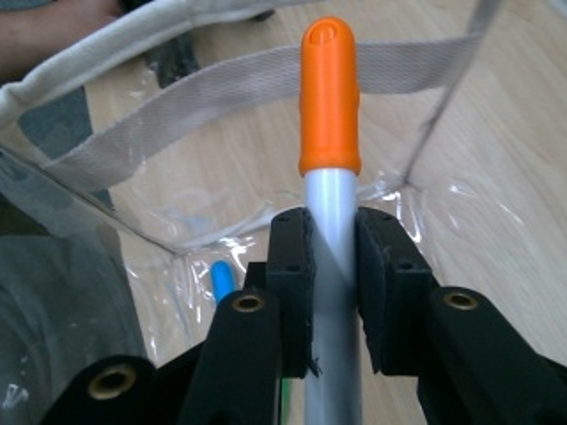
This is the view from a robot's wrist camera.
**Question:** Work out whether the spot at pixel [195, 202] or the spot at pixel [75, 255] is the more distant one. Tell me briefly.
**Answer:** The spot at pixel [75, 255].

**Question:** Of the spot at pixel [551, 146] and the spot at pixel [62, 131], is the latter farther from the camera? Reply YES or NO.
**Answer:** YES.

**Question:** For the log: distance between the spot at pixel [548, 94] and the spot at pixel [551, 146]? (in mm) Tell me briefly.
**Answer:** Roughly 50 millimeters in a straight line.

